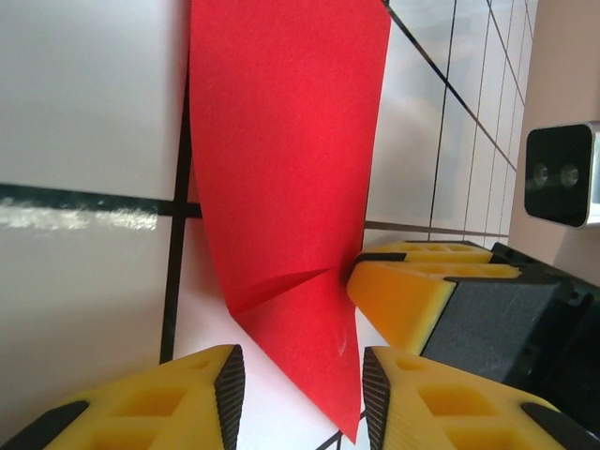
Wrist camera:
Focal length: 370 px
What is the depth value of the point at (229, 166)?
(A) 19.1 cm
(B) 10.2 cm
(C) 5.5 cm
B
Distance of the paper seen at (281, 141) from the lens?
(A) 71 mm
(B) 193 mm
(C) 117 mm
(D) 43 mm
C
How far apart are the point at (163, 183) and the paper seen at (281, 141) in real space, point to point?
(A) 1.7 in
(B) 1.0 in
A
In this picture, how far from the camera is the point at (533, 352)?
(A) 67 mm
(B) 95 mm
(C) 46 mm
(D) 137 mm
D
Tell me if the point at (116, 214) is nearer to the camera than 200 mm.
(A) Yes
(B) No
A
